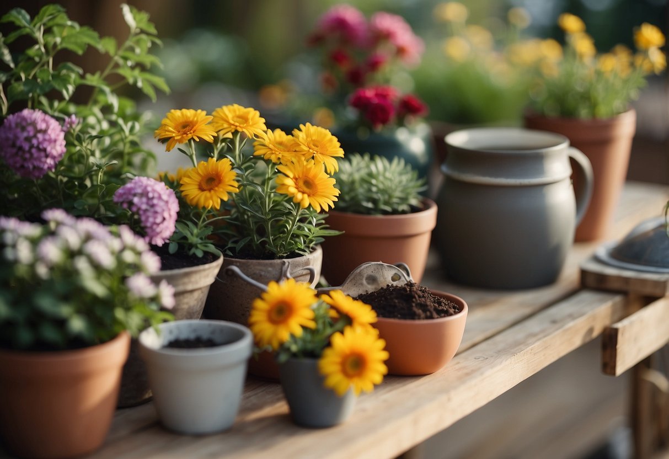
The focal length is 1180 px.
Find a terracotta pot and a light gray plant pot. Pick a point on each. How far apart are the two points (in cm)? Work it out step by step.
Terracotta pot: at (181, 310), depth: about 112.2 cm
Light gray plant pot: at (197, 374), depth: about 103.1 cm
Gap in the image plane: about 5.7 cm
Depth gap = 112.2 - 103.1 = 9.1 cm
Distance = sqrt(gap in the image plane^2 + depth gap^2) = sqrt(5.7^2 + 9.1^2) = 10.7 cm
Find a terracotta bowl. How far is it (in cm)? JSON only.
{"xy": [423, 340], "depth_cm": 114.5}
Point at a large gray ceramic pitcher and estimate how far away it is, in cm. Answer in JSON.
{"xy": [508, 207], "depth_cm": 143.1}
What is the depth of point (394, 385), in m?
1.154
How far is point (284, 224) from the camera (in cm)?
120.5
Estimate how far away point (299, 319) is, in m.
1.051
